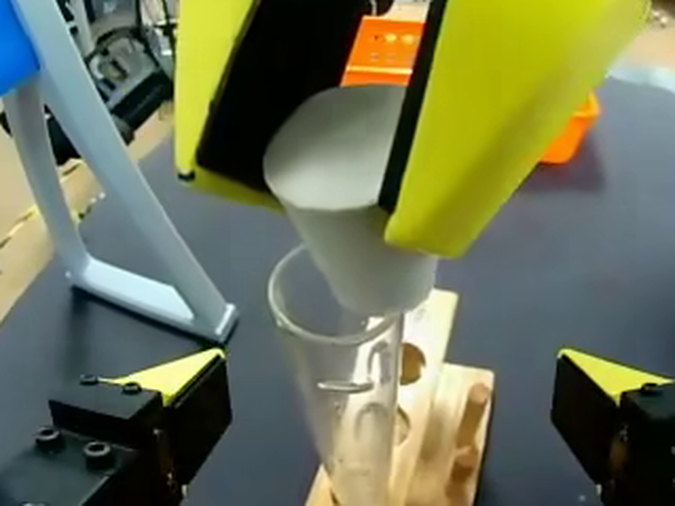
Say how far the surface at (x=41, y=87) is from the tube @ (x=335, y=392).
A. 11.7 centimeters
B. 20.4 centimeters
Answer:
B.
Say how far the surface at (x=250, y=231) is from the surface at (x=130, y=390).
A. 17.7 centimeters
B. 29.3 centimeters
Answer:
B.
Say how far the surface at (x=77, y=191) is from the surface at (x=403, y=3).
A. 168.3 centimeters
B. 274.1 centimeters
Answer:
B.
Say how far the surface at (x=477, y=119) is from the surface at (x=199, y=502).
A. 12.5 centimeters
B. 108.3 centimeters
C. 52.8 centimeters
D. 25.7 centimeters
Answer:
D.
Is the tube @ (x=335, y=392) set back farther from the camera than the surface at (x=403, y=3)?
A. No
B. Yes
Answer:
A.
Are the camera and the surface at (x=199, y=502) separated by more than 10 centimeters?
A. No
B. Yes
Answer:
B.
